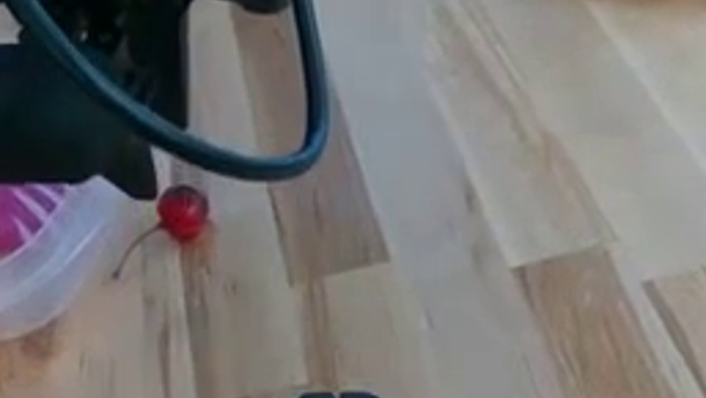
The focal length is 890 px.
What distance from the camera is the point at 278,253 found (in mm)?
386

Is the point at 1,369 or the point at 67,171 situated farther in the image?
the point at 1,369

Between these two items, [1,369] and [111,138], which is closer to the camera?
[111,138]

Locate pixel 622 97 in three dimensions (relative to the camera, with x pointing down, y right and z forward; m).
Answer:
(-0.045, 0.122, 0.431)

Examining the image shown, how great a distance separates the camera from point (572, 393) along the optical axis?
1.057 ft

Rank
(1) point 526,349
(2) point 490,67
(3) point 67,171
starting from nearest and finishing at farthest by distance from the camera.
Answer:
1. (3) point 67,171
2. (1) point 526,349
3. (2) point 490,67

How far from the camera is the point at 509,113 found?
17.04 inches

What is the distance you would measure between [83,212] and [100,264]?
46 mm

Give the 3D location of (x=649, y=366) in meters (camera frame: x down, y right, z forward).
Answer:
(0.060, 0.105, 0.328)

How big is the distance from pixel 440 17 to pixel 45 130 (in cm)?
28.7

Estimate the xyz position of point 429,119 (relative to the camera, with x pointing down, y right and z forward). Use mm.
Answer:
(-37, 35, 437)

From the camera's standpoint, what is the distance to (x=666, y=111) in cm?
42.1

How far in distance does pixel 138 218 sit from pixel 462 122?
6.23 inches

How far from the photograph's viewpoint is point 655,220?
1.230ft

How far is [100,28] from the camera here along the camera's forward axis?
261 mm

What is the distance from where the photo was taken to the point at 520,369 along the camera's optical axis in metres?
0.332

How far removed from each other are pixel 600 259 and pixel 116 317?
0.199 meters

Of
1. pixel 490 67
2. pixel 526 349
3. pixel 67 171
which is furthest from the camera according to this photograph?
pixel 490 67

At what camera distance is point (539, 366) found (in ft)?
1.090

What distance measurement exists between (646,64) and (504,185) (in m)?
0.104

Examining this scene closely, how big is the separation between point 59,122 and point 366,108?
217 millimetres

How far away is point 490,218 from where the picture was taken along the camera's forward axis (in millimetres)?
387
